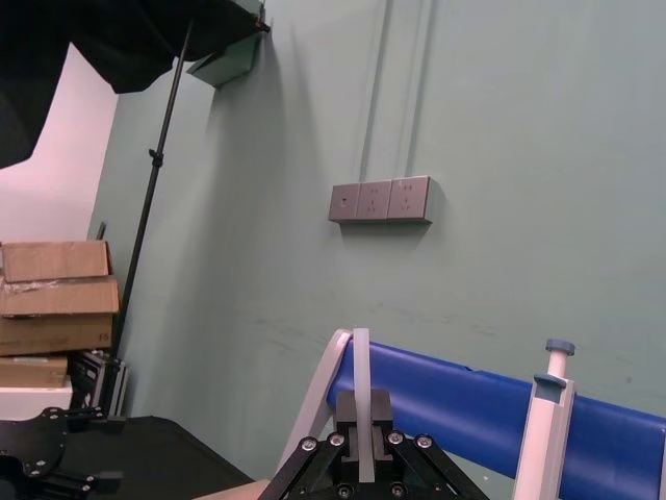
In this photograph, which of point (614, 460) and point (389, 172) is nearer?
point (614, 460)

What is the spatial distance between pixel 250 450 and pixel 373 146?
2.754ft

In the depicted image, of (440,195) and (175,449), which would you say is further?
(440,195)

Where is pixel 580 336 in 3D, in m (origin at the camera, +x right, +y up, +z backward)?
(0.367, -0.121, -0.615)

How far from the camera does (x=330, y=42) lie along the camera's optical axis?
3.781 ft

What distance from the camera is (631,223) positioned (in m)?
0.60

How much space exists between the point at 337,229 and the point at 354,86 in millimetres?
378

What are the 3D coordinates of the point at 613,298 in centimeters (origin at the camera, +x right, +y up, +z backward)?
(40.6, -6.1, -59.6)

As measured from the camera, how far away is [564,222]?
0.66m

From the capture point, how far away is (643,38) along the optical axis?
637 mm

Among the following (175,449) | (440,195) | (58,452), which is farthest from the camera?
(440,195)

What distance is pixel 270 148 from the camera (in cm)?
125.9

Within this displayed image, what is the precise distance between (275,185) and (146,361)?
90.0cm

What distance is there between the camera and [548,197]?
2.246 ft

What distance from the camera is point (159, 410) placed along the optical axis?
1431 millimetres

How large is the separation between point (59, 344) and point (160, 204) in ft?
2.23

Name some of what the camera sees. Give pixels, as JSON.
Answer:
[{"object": "stirring rod", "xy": [361, 359]}]

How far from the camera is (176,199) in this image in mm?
1634
